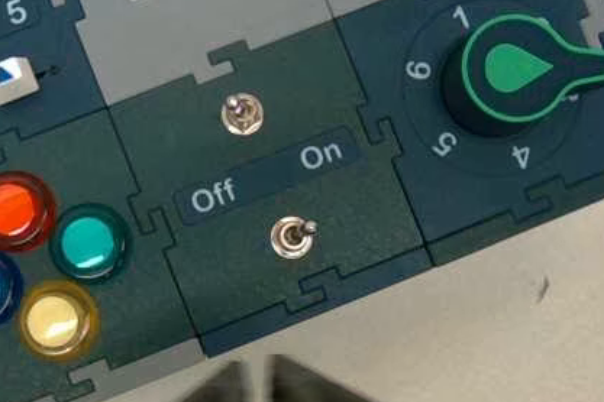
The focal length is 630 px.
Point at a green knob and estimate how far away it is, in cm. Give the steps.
Location: (513, 71)
Edges: (500, 16), (552, 111)
Size in pixels = √((552 − 500)² + (111 − 16)²) = 108 px
Physical size ≈ 4.1 cm
Distance = focal length × physical size ÷ size in pixels = 630 × 4.1 ÷ 108 = 23.9 cm
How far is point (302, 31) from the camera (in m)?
0.241
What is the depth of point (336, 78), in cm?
24.3
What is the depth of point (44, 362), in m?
0.234
